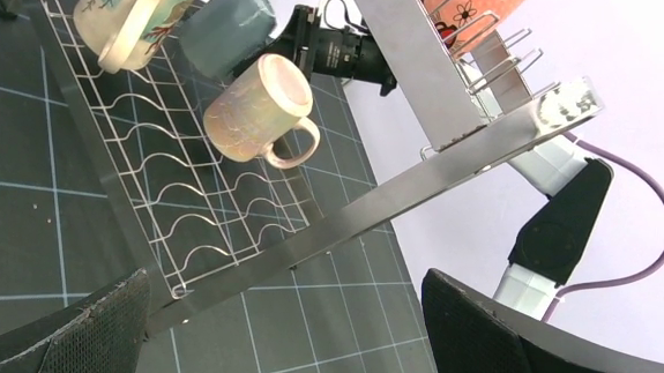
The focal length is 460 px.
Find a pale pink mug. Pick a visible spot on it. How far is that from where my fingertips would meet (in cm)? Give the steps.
Where the fingertips would meet: at (285, 285), depth ≈ 14.9 cm
Pale pink mug: at (260, 106), depth ≈ 50.7 cm
Ahead = object depth - fingertip depth = 50.7 - 14.9 = 35.8 cm
Right of the fingertips ≈ -3.6 cm
Down from the fingertips ≈ -15.6 cm
Total distance = √(ahead² + right² + down²) = √(35.8² + (-3.6)² + (-15.6)²) = 39.2 cm
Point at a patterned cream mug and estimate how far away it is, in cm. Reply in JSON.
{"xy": [139, 2], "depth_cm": 43.1}
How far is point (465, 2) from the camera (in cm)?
29.0
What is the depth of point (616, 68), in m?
0.758
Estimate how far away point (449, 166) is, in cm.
25.3
